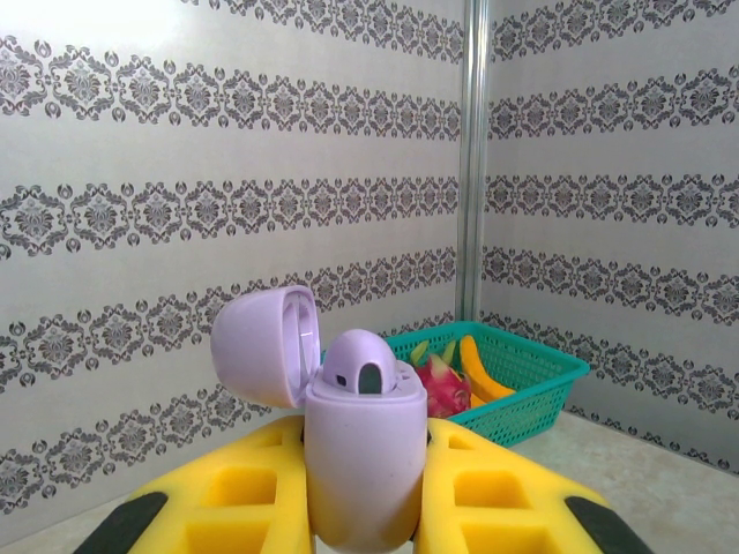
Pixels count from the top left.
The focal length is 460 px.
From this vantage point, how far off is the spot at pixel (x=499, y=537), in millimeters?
approx. 60 mm
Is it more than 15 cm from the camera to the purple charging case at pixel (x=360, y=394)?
no
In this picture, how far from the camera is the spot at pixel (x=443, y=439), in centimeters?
approx. 8.2 cm
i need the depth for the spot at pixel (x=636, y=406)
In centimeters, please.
approx. 72.1 cm
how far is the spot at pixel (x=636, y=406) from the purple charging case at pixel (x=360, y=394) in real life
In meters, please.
approx. 0.807 m
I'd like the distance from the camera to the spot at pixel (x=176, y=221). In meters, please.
approx. 0.543 m
